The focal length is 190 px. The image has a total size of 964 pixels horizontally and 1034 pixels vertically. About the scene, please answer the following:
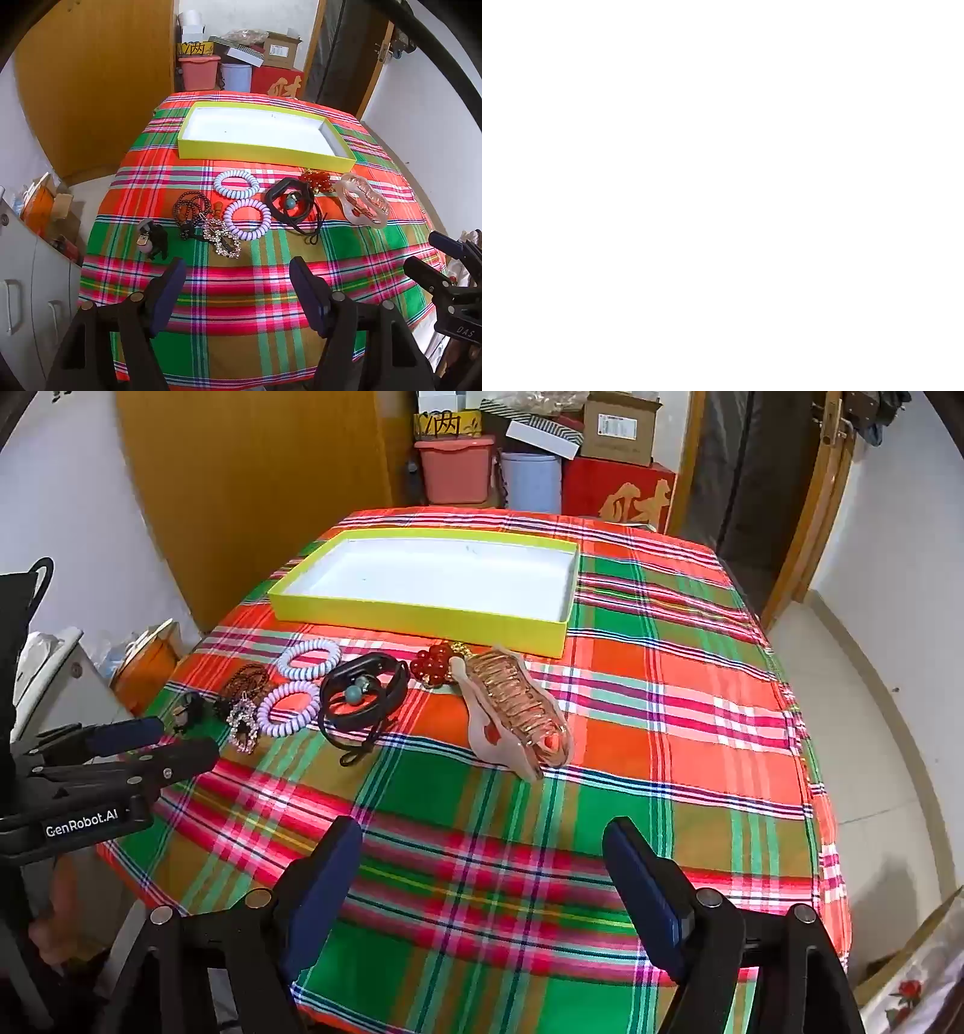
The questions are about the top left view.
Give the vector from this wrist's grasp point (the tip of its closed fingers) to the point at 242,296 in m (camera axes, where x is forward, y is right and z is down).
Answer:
(0.025, 0.003, 0.043)

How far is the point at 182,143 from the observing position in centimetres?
22.9

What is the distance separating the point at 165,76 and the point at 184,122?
0.544 meters

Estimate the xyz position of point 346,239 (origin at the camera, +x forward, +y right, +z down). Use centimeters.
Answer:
(20.1, 13.5, 3.6)

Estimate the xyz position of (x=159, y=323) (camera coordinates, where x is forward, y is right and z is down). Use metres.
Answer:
(0.065, -0.036, 0.050)

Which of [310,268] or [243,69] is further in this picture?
[243,69]

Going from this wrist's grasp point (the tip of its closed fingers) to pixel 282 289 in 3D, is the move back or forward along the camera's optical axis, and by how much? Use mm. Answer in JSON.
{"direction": "forward", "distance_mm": 31}

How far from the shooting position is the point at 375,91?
126.6 centimetres

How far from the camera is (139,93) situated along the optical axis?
57.4 cm

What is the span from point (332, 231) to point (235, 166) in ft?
0.509

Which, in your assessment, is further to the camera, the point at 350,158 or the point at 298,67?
the point at 298,67

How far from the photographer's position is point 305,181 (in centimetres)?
23.2

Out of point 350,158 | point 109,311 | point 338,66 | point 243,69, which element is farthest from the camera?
point 338,66

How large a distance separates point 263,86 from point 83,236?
1.354 meters

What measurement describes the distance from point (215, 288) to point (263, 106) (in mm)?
334

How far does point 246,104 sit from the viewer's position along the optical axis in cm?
32.2

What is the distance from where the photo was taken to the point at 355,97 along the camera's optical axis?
1450 mm

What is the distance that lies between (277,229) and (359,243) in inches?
4.50

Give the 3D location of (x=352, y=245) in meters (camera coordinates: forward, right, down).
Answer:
(0.197, 0.141, 0.044)

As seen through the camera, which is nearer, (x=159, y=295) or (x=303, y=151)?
(x=159, y=295)

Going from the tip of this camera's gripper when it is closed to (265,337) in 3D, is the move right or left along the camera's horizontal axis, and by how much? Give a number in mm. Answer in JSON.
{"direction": "right", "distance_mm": 23}

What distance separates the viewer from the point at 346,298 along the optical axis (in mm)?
69

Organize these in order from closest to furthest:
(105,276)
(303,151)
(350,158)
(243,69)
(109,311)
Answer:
(109,311) < (105,276) < (303,151) < (350,158) < (243,69)

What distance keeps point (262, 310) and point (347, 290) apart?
0.098 m

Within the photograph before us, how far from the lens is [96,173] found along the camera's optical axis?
2.663ft

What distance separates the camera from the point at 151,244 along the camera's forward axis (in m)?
0.167

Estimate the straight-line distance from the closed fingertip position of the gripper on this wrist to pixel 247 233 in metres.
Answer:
0.059
